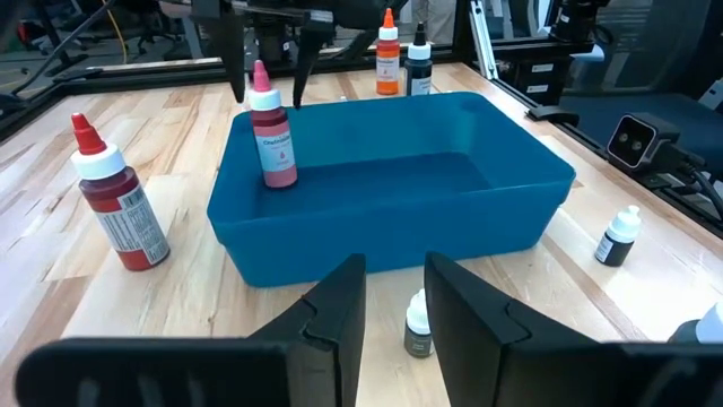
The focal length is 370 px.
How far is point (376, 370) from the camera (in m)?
0.215
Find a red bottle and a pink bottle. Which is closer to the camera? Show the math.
Red bottle: pixel (111, 188), depth ≈ 24.5 cm
Pink bottle: pixel (269, 120), depth ≈ 32.6 cm
Comparison: 24.5 < 32.6
Closer: red bottle
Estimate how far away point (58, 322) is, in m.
0.247
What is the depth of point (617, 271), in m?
0.272
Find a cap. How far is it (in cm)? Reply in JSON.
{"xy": [98, 162], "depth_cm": 23.5}
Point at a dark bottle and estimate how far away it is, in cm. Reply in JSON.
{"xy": [418, 63], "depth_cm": 45.5}
